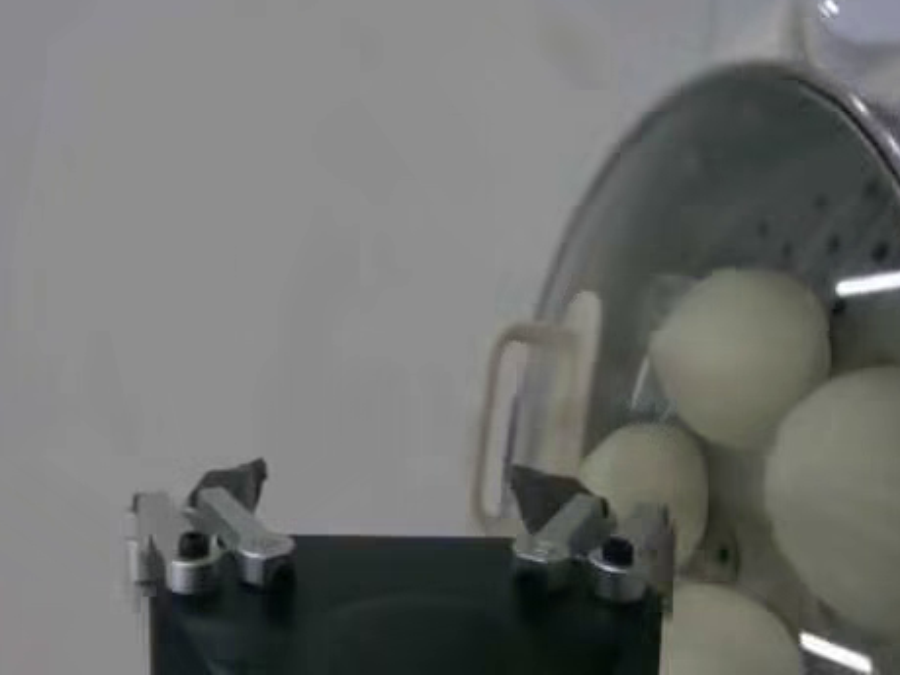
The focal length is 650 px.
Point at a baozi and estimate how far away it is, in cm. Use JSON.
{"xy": [744, 351], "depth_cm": 24.9}
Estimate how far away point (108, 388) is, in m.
0.602
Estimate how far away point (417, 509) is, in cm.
61.6
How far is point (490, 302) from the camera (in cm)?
62.8
